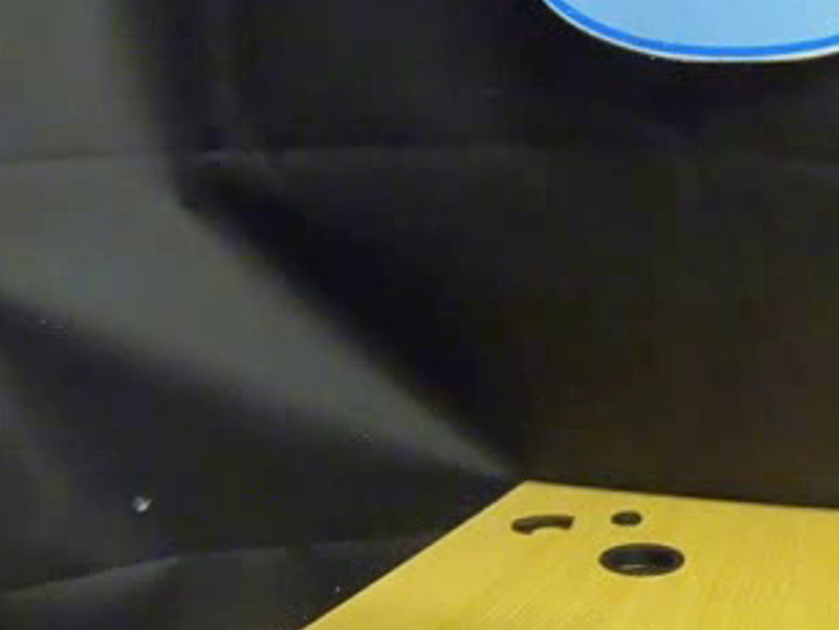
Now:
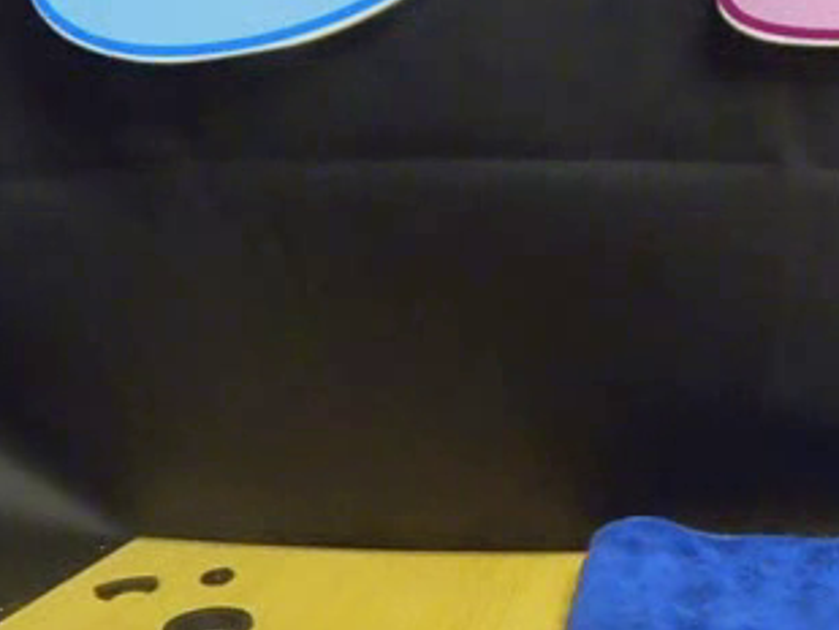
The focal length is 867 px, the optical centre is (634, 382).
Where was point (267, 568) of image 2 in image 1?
[670, 513]
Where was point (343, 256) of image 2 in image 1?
[818, 243]
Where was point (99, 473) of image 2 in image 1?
[500, 421]
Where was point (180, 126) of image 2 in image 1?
[672, 115]
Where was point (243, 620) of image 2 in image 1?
[672, 555]
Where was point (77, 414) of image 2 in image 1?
[517, 362]
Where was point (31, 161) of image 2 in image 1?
[513, 130]
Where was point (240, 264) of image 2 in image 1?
[720, 242]
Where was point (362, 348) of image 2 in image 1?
[819, 323]
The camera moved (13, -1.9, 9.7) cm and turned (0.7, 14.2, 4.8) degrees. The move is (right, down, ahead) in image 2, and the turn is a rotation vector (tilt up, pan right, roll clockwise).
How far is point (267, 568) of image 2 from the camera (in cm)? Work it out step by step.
In image 1: (670, 513)
Lens distortion: too large to triangulate
Depth by eye: about 53.2 cm
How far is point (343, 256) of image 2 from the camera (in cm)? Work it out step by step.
In image 1: (818, 243)
Lens distortion: too large to triangulate
Depth by eye: about 44.4 cm
